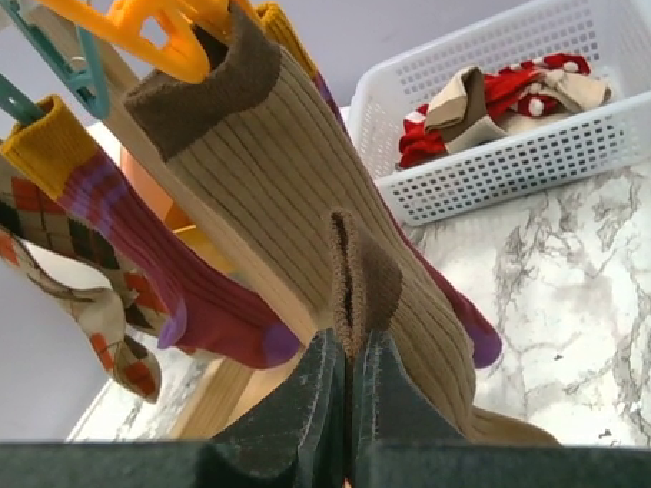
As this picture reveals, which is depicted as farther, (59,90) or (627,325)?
(59,90)

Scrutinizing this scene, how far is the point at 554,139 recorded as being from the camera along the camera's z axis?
52.2 centimetres

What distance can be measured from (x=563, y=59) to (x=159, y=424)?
2.071ft

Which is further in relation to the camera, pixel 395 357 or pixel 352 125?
pixel 352 125

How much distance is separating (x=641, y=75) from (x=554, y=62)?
0.333 feet

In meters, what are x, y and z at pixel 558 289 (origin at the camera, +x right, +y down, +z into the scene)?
(0.219, 0.043, 0.506)

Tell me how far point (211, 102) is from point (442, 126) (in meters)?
0.492

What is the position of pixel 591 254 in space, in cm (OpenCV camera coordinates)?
(25.5, 0.9, 51.4)

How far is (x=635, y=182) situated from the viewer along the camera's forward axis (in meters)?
0.545

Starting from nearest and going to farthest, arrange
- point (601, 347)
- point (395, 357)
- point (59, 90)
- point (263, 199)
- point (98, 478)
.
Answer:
point (98, 478) → point (395, 357) → point (263, 199) → point (601, 347) → point (59, 90)

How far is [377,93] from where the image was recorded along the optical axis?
2.481ft

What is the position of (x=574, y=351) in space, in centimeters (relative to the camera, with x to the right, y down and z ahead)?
(21.3, 9.2, 45.6)

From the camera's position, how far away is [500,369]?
0.480 meters

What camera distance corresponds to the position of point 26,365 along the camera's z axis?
69.9 cm

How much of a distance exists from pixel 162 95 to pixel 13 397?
62.9cm

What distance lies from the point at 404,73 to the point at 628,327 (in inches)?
17.98

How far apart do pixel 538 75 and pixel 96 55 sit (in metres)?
0.458

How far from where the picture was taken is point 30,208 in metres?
0.414

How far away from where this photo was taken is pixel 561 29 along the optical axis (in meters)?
0.677

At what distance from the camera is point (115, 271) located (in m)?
0.463

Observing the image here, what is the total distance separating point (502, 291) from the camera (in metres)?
0.539

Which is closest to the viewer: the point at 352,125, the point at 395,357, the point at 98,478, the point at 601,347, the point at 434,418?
the point at 98,478

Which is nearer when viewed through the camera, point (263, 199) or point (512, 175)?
point (263, 199)
